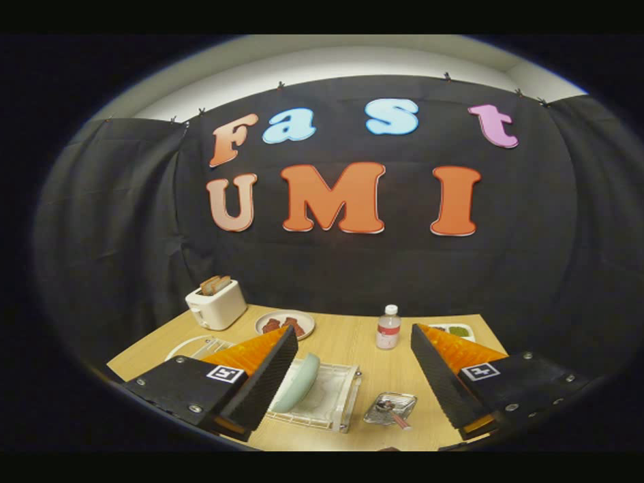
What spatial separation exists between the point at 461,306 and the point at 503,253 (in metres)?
0.289

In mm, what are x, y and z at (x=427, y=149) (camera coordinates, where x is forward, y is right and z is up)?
(526, 345, 316)

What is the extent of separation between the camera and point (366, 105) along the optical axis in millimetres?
551

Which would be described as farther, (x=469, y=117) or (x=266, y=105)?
(x=266, y=105)

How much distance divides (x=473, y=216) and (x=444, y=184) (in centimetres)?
16.1

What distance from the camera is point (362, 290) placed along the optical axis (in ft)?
2.352

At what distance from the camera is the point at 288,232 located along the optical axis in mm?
737

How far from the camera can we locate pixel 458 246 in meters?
0.568

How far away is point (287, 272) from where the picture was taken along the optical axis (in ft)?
2.575

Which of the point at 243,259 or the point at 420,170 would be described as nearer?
the point at 420,170

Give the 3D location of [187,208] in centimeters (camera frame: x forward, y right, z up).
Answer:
(83.0, -71.4, 18.1)

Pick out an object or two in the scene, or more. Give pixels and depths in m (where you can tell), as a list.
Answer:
- white toaster [216,303]: 0.588 m
- small clear basket [330,406]
- small bottle [387,328]: 0.482 m
- pale green plate [300,384]

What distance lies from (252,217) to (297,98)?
51.9 centimetres

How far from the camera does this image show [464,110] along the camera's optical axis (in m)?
0.443

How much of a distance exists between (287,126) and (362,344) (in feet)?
2.746

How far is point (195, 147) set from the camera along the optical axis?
77.5cm

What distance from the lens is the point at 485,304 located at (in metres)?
0.585

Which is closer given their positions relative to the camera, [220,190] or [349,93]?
[349,93]
